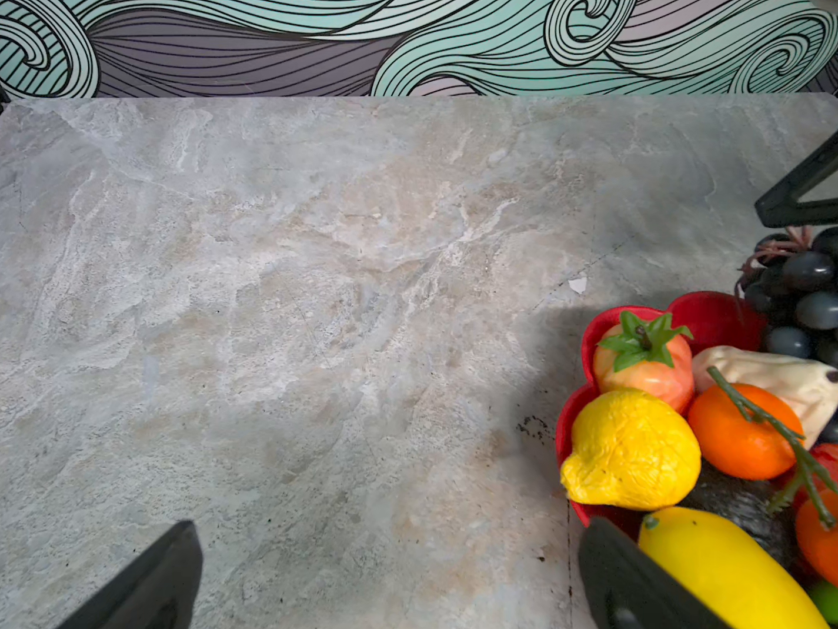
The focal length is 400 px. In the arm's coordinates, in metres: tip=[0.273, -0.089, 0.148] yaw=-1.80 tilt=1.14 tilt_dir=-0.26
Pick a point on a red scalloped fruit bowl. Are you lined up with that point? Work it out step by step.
Red scalloped fruit bowl: at (721, 321)
Spot straight below the gripper: (371, 590)
Gap right in the picture ≈ 0.240 m
Gap up in the picture ≈ 0.144 m
Picture right, in the arm's axes = (cos(yaw), sin(yaw)) = (cos(-1.80), sin(-1.80)) = (-0.227, -0.974)
Picture up, in the arm's axes = (-sin(yaw), cos(yaw)) = (0.974, -0.227)
Move = gap right · picture right + gap up · picture up = 0.240 · (-0.227, -0.974) + 0.144 · (0.974, -0.227) = (0.086, -0.266) m
Target = tip + move = (0.273, -0.089) + (0.086, -0.266) = (0.359, -0.355) m
Distance to move = √(0.086² + (-0.266)²) = 0.280 m
Lined up (within 0.02 m)? 0.280 ≥ 0.02, so no
